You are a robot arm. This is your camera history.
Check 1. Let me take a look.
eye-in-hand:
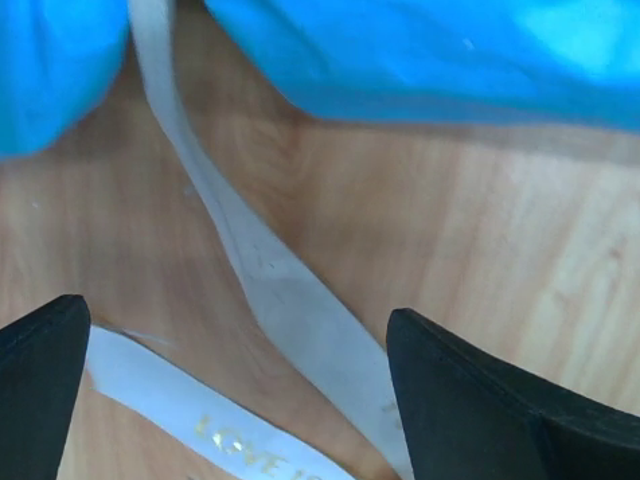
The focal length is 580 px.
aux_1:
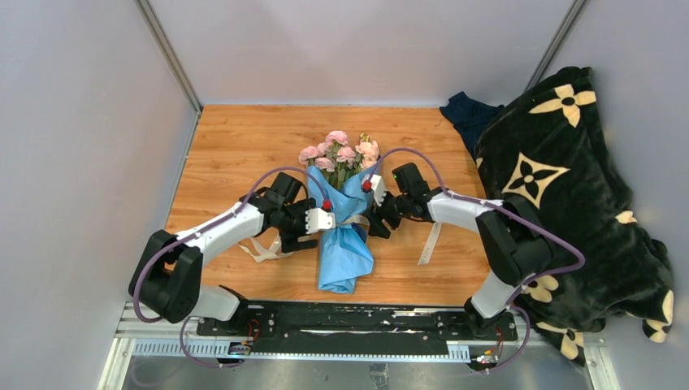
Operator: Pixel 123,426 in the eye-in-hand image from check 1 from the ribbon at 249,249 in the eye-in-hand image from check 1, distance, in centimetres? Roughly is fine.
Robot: 9 cm
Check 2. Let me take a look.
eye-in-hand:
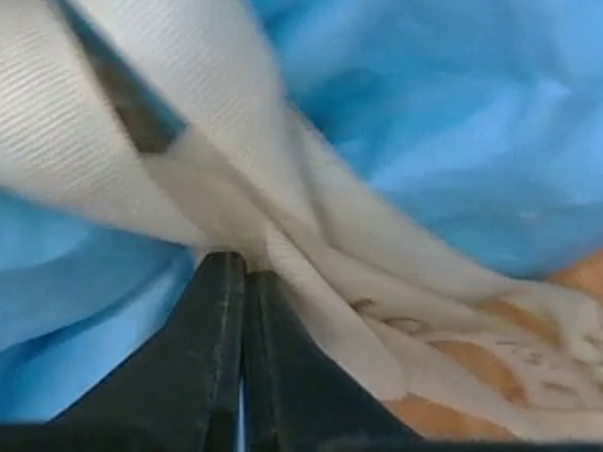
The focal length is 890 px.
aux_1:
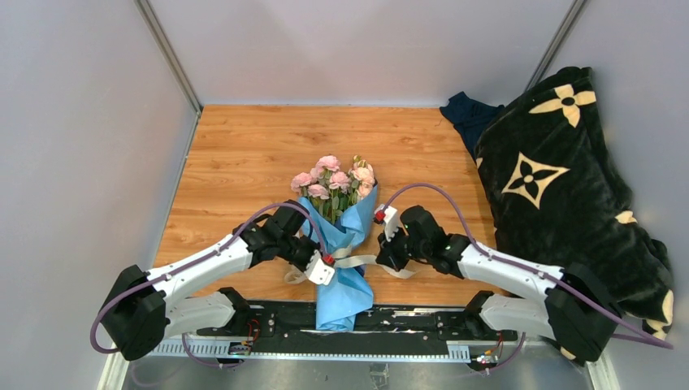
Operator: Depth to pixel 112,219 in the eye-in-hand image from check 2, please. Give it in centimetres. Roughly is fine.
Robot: 13 cm
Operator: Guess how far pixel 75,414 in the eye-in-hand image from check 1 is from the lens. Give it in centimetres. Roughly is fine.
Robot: 20 cm
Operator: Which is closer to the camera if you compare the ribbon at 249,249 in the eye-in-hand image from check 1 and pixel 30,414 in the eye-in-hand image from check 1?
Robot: pixel 30,414 in the eye-in-hand image from check 1
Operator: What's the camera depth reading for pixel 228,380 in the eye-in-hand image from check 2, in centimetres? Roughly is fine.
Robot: 10 cm
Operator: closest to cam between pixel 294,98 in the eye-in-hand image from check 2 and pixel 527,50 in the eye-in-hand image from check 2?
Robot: pixel 527,50 in the eye-in-hand image from check 2
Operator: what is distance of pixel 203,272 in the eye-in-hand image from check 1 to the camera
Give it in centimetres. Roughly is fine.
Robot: 18 cm
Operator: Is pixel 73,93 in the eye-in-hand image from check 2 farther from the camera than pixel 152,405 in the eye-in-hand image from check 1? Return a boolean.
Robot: false
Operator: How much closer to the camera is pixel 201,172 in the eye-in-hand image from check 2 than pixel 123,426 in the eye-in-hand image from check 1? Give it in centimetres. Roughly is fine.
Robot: 7 cm
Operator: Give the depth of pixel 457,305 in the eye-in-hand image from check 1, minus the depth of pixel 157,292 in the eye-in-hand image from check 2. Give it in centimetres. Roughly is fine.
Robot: 3 cm
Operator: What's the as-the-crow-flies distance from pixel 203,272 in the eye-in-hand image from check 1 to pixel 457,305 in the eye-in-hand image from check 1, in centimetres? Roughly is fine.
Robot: 8 cm
